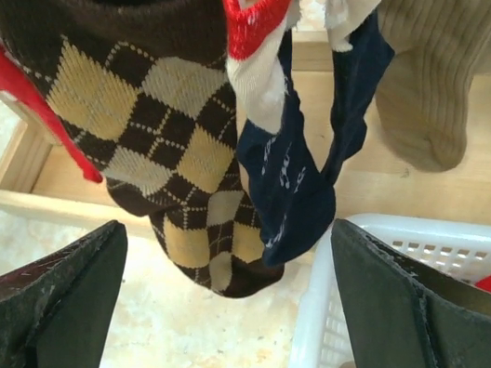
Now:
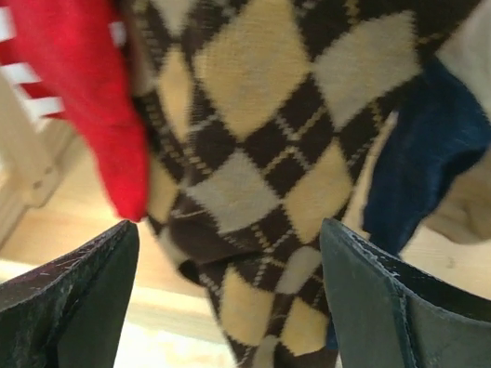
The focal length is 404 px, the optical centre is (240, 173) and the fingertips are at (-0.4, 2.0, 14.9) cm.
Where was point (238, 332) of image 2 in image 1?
[183, 261]
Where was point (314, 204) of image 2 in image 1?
[205, 168]
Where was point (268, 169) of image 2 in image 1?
[150, 154]
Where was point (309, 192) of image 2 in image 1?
[194, 162]
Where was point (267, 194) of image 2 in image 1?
[160, 169]
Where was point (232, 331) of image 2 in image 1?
[178, 261]
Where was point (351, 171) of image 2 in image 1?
[224, 142]
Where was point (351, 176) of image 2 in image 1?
[228, 144]
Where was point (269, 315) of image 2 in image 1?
[208, 243]
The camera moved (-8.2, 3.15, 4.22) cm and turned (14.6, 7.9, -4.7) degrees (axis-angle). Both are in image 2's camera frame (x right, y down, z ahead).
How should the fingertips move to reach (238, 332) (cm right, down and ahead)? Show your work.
Match in image 1: (183, 261)
Lens distortion: small
With the camera's turn undone = (183, 261) rotated by (-14.6, -7.9, 4.7) degrees = (103, 375)
Shift in x = 103 − 238 = -135 px
Pixels from centre = 103 − 240 = -137 px
Depth = (focal length × move right − pixels from centre × move ahead) ÷ shift = (404 × (-8.2) − (-137) × 4.22) ÷ (-135) = (-3312.8 − (-578.14)) ÷ (-135) = -2734.66 ÷ (-135) = 20.3 cm
Right of the camera = (x − centre x) × depth ÷ focal length = (238 − 240) × 20.3 ÷ 404 = -0.1 cm
Down from the camera = (y − centre y) × depth ÷ focal length = (332 − 173) × 20.3 ÷ 404 = 8.0 cm
Offset = (right, down, depth) − fingertips = (-0.1, 8.0, 20.3) − (-0.4, 2.0, 14.9) = (0.3, 6.0, 5.4) cm
Would the fingertips close on that exact spot? no
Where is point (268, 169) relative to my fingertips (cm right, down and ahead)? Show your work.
Match in image 1: (150, 154)
Lens distortion: small
With the camera's turn undone = (150, 154) rotated by (-14.6, -7.9, 4.7) degrees = (84, 249)
Shift in x = 84 − 268 = -184 px
Pixels from centre = 84 − 240 = -156 px
Depth = (focal length × move right − pixels from centre × move ahead) ÷ shift = (404 × (-8.2) − (-156) × 4.22) ÷ (-184) = (-3312.8 − (-658.32)) ÷ (-184) = -2654.48 ÷ (-184) = 14.4 cm
Right of the camera = (x − centre x) × depth ÷ focal length = (268 − 240) × 14.4 ÷ 404 = 1.0 cm
Down from the camera = (y − centre y) × depth ÷ focal length = (169 − 173) × 14.4 ÷ 404 = -0.1 cm
Offset = (right, down, depth) − fingertips = (1.0, -0.1, 14.4) − (-0.4, 2.0, 14.9) = (1.4, -2.1, -0.5) cm
Would the fingertips close on that exact spot? no
